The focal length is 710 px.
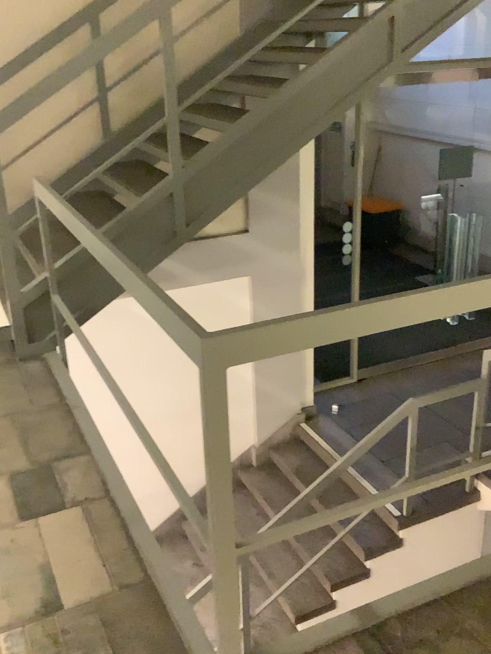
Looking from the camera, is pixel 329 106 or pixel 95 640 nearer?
pixel 95 640

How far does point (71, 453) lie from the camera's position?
276cm

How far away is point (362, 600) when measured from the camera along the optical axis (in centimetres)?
203

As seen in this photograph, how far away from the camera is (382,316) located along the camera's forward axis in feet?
5.66

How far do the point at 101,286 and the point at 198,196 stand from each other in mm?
677

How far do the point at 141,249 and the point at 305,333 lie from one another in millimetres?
2141

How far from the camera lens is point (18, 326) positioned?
11.8 ft

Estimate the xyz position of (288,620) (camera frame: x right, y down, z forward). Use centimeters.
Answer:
(12, 79, 194)

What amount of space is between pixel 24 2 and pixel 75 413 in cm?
281

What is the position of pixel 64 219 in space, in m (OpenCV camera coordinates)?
(-0.64, -0.38, 2.53)

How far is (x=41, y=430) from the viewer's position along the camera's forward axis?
293 cm

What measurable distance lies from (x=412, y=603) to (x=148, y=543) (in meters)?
0.80

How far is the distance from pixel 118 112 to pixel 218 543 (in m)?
3.87

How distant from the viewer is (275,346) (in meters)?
1.55

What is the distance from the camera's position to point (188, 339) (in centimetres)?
161

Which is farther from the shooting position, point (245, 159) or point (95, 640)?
point (245, 159)

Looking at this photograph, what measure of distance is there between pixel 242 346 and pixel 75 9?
12.2ft

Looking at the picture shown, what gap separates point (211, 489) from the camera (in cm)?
165

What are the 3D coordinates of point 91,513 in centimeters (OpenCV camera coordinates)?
(-51, 61, 239)

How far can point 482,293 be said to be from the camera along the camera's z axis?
189 centimetres
